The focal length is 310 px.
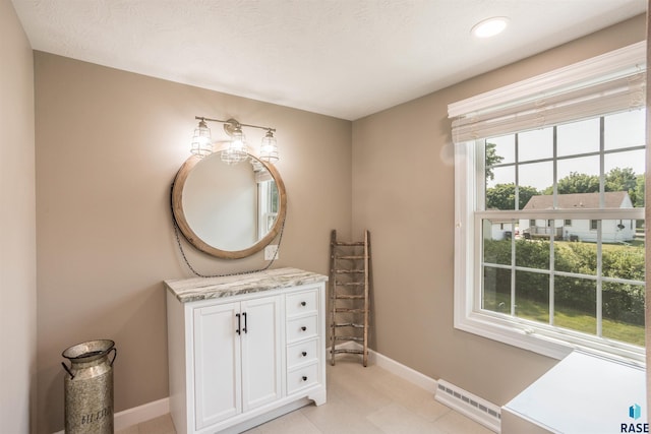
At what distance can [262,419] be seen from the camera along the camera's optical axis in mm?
2156

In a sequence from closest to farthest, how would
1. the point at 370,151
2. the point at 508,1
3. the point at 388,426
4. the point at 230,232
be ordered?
the point at 508,1 < the point at 388,426 < the point at 230,232 < the point at 370,151

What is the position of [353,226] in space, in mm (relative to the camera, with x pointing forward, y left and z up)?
(3295, -299, -98)

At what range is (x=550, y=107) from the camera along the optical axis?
182 cm

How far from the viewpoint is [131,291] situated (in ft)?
7.00

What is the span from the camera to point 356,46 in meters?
1.82

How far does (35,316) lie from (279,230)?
1.68 metres

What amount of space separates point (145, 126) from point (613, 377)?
3028 millimetres

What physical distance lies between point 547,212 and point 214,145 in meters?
2.38

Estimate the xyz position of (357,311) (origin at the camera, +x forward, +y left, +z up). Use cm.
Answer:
(300, -31, -92)

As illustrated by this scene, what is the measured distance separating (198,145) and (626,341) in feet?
9.34

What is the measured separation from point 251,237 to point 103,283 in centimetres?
105

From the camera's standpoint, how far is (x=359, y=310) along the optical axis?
3002 millimetres

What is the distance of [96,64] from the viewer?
6.59 ft

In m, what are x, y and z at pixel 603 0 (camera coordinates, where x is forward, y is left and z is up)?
(1.43, -1.29, 1.01)

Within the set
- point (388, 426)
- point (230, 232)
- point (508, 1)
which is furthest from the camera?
point (230, 232)

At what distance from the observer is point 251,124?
263cm

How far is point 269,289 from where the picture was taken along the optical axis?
2125 mm

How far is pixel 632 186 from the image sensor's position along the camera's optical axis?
1616 mm

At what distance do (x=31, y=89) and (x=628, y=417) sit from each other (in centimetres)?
321

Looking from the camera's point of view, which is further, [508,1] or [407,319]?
[407,319]

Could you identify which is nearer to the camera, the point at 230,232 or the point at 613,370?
the point at 613,370

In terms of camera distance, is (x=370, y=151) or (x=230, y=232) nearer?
(x=230, y=232)
